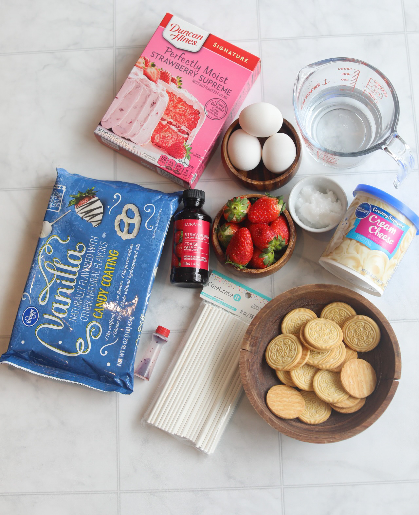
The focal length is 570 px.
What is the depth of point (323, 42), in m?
0.706
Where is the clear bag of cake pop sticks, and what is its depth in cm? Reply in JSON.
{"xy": [207, 367], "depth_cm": 65.9}
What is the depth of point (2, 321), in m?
0.693
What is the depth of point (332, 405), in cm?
61.4
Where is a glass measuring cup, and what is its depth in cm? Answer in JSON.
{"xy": [348, 114], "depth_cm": 67.0}
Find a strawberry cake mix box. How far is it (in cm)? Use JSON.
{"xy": [178, 101], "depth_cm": 66.9}
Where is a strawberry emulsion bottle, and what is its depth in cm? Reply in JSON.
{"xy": [191, 242], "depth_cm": 64.0}
